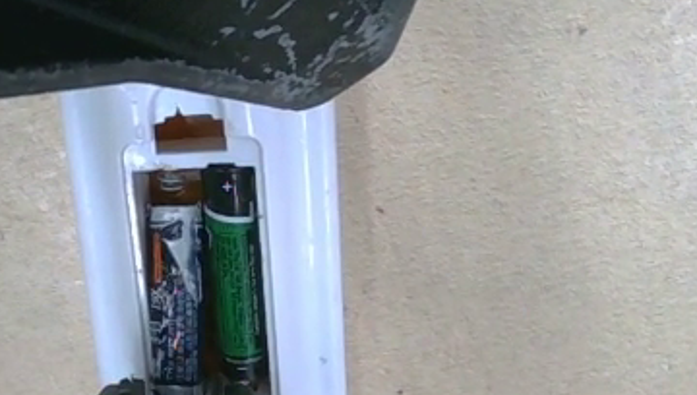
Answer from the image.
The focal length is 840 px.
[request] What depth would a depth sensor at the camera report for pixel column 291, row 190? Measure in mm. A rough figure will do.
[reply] About 148 millimetres.
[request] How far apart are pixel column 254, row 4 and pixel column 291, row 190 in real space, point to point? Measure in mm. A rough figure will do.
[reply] About 82 millimetres.
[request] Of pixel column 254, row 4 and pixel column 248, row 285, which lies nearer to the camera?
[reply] Pixel column 254, row 4.
